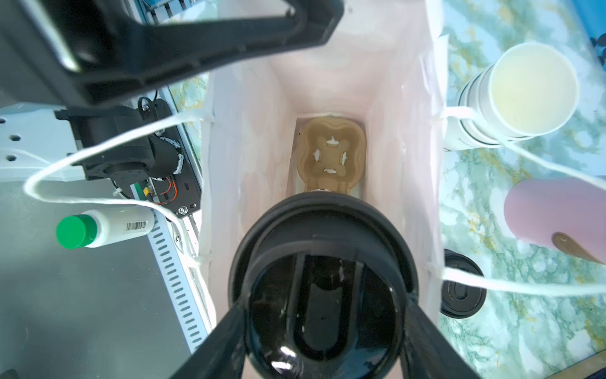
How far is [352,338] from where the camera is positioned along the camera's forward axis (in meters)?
0.081

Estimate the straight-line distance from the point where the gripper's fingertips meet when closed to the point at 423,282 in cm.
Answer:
6.8

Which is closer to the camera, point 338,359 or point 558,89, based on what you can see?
point 338,359

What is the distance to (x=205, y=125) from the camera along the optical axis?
4.77 inches

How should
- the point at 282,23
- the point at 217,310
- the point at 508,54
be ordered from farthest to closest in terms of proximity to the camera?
the point at 508,54, the point at 217,310, the point at 282,23

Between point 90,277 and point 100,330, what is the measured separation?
3.50 inches

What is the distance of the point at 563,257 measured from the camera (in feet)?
1.182

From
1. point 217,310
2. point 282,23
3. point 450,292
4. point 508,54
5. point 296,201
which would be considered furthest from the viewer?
point 450,292

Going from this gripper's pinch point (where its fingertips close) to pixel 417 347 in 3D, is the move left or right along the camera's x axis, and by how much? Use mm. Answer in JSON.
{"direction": "right", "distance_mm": 29}

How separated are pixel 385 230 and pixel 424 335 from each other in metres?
0.037

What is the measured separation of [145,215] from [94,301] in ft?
0.605

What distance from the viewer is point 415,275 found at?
9.0 centimetres

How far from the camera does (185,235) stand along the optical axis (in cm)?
37.9

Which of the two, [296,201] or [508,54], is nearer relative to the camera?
[296,201]

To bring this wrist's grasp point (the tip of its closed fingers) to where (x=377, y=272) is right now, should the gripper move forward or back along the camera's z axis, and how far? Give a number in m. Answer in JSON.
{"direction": "back", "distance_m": 0.017}

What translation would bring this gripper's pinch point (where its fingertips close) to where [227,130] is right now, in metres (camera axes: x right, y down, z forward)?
(-0.061, -0.084, 0.048)

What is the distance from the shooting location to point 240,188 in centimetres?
16.8

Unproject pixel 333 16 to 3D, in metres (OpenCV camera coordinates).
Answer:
(0.004, -0.054, 0.073)

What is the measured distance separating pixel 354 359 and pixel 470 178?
0.384m

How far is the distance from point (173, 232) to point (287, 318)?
390 mm

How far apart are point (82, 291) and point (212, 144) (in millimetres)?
489

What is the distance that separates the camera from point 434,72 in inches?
4.75

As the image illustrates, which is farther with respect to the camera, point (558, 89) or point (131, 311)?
point (131, 311)

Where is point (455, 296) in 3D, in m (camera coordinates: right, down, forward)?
(0.199, 0.156, 0.313)

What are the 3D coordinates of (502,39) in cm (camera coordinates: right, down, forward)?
(32.1, -23.9, 37.2)

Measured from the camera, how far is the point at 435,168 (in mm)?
119

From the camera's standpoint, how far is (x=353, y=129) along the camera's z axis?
33.2 cm
